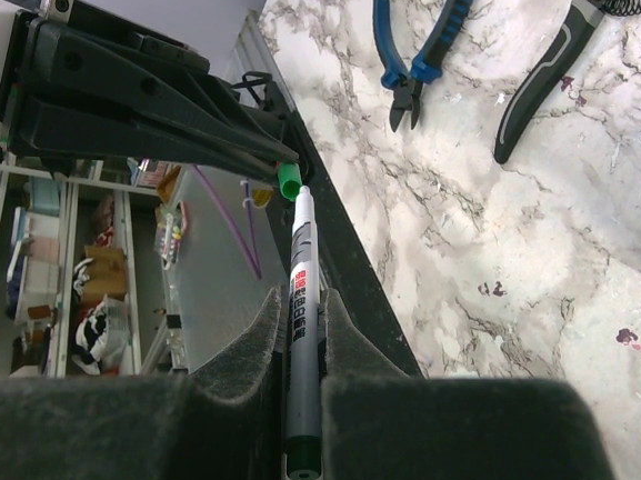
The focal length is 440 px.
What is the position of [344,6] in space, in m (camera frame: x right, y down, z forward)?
(0.027, -0.260, 0.481)

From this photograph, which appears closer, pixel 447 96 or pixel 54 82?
pixel 54 82

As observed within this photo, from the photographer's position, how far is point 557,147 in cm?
26.3

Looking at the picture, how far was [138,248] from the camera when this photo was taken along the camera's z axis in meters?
2.66

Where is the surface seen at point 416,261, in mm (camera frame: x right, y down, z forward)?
(78, 18, 353)

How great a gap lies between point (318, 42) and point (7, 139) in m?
0.41

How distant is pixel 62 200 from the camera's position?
2.62 m

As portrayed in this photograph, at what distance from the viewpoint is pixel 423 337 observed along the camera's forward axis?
33.8cm

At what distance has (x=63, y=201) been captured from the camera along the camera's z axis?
2598 millimetres

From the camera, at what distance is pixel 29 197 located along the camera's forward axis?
256.0 cm

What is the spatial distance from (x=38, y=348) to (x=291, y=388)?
240.3 cm

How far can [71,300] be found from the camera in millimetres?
2155

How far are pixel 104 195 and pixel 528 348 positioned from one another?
10.155ft

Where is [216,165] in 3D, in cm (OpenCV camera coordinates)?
(-5.4, -3.9, 22.8)

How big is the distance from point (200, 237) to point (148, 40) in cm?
61.6

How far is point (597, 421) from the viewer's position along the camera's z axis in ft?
0.11

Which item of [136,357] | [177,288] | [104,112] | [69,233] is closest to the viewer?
[104,112]

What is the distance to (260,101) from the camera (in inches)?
24.19

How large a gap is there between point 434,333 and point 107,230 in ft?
9.73

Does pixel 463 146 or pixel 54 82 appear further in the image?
pixel 463 146

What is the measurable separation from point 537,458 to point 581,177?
10.35 inches

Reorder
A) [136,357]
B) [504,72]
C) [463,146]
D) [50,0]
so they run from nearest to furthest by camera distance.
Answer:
[50,0], [504,72], [463,146], [136,357]

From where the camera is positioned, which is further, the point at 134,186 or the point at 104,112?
the point at 134,186
